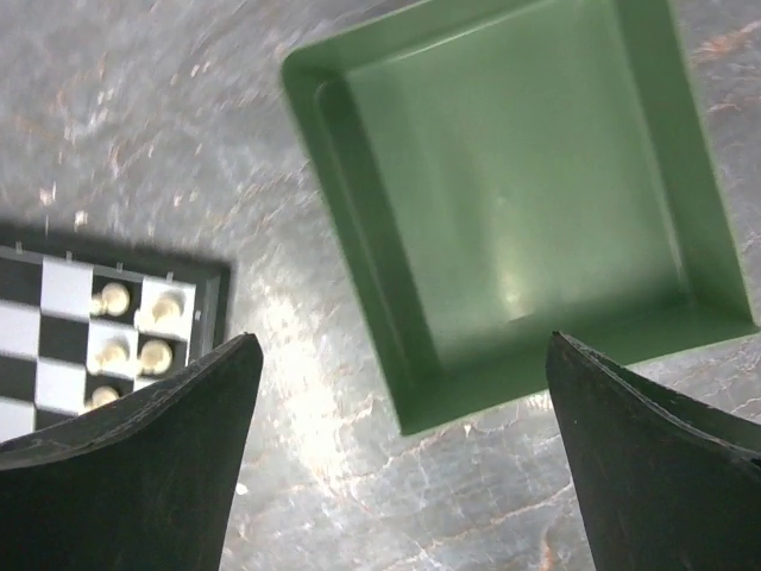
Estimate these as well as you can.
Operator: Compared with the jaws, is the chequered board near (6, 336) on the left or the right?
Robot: Left
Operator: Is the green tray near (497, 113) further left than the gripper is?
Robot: No
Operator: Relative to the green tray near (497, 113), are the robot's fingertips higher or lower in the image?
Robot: Lower
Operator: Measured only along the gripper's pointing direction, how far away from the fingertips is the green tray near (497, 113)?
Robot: 7.1 in
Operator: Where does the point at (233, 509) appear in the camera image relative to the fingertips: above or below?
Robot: Below
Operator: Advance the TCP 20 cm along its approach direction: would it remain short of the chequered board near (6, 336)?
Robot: No
